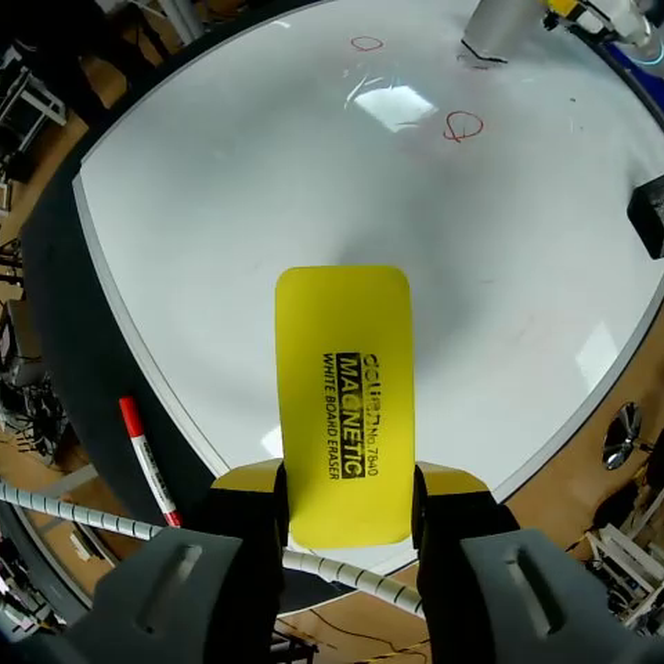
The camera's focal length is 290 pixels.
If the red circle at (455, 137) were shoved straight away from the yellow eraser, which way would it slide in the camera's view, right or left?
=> right
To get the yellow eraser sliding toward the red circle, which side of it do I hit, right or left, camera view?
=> left
